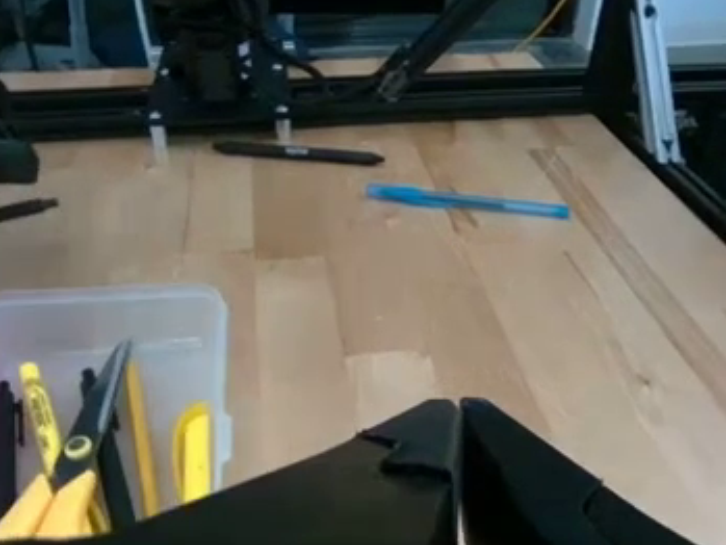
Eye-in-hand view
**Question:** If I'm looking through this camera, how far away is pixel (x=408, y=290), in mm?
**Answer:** Estimated at 420 mm.

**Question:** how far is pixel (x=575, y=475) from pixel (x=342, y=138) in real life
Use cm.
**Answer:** Just about 53.6 cm.

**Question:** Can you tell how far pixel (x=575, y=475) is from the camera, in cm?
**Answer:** 7.6 cm, roughly.

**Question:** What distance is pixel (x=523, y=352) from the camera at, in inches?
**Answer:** Somewhere near 14.7 in.

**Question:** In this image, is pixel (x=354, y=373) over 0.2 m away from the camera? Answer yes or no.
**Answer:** yes

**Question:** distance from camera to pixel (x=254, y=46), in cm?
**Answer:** Pixel (x=254, y=46) sits about 59.9 cm away.

